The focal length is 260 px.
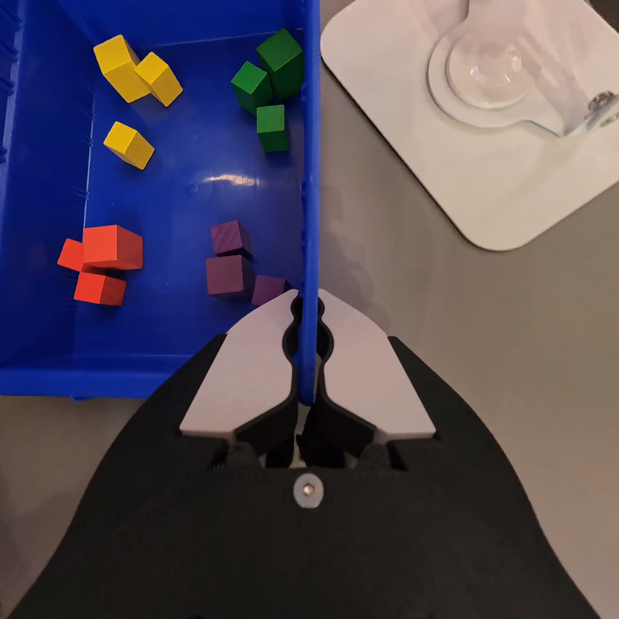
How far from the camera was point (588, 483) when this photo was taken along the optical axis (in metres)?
0.163

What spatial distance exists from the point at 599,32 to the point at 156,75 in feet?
1.050

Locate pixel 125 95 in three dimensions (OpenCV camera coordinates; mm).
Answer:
(-149, -173, 210)

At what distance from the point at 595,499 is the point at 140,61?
450 millimetres

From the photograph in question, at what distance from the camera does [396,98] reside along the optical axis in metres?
0.195

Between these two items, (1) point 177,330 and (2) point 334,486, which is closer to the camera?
(2) point 334,486

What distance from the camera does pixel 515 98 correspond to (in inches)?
7.03

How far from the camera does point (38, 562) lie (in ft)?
0.632

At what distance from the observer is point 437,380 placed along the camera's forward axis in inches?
3.07

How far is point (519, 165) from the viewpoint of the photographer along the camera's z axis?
182 millimetres

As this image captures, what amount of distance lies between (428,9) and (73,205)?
31.2 cm

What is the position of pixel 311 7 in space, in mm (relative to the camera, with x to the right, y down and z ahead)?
(1, -132, 113)

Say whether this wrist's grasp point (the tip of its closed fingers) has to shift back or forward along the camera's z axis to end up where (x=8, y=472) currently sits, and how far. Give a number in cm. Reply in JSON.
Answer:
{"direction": "forward", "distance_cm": 5.7}

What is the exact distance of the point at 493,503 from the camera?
0.051m

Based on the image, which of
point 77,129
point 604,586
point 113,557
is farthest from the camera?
point 77,129

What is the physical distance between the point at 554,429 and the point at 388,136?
0.231 m

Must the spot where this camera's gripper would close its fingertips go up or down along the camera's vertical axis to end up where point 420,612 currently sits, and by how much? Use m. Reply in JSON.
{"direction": "down", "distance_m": 0.051}

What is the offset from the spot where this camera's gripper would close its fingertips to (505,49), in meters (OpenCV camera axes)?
(0.138, -0.174, 0.038)

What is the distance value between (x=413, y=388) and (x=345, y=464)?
0.418 feet

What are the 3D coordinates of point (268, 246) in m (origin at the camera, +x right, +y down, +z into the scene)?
(-0.031, -0.047, 0.195)

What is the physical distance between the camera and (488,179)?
0.601 ft

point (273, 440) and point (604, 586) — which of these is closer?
point (273, 440)

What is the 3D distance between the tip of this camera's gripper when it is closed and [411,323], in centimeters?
8.4

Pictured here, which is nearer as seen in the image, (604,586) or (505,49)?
(604,586)

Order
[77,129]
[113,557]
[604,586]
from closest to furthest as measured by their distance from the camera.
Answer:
[113,557] < [604,586] < [77,129]

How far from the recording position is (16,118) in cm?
16.7

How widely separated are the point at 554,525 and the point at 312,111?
0.271 metres
